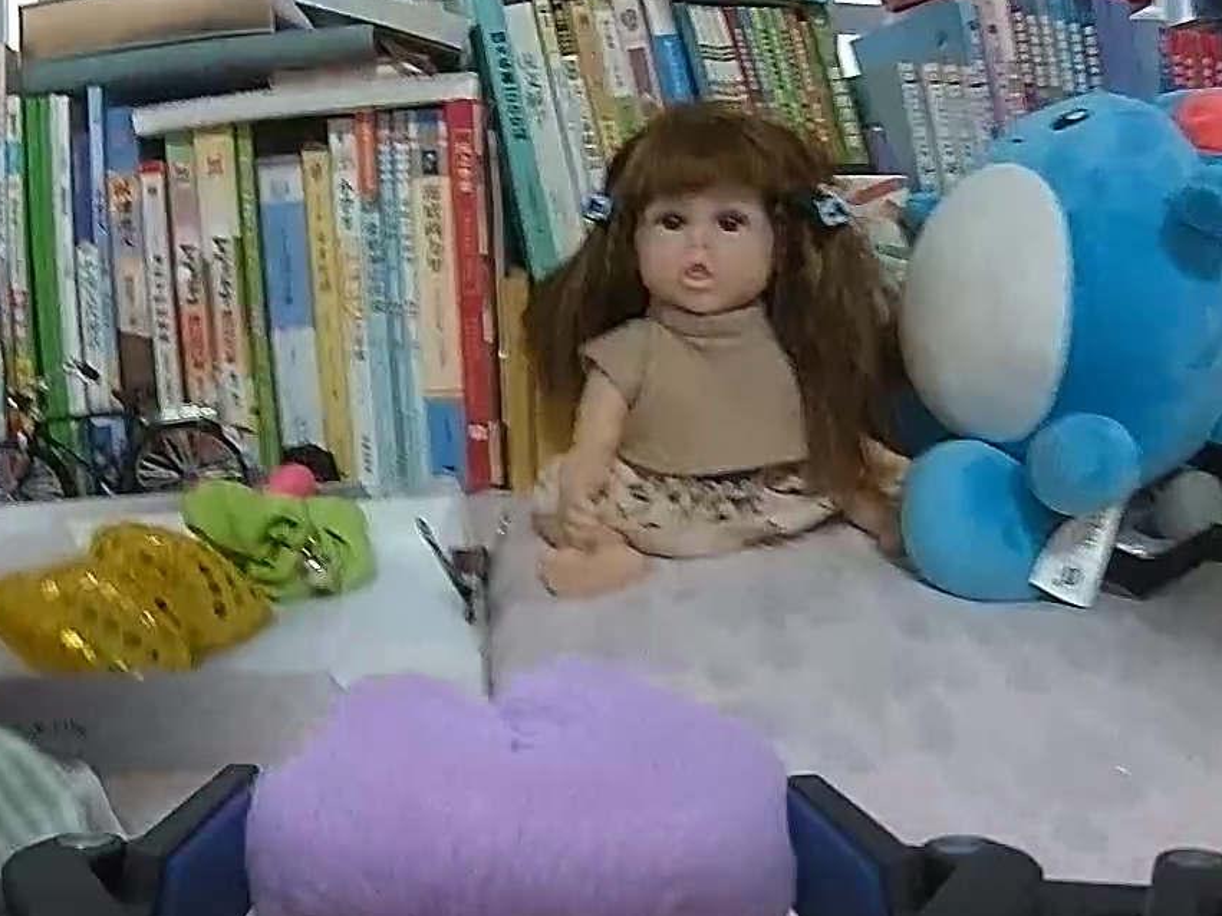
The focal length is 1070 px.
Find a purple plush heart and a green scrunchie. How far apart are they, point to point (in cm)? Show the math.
Purple plush heart: pixel (570, 862), depth ≈ 12.0 cm
Green scrunchie: pixel (290, 544), depth ≈ 44.7 cm
Gap across the image ≈ 10.9 cm
Depth gap = 44.7 − 12.0 = 32.7 cm
Total distance = √(gap across the image² + depth gap²) = √(10.9² + 32.7²) = 34.5 cm
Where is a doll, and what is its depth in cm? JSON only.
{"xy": [714, 325], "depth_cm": 50.6}
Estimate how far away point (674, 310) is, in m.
0.510
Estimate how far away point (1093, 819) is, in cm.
27.9
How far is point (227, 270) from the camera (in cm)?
60.9
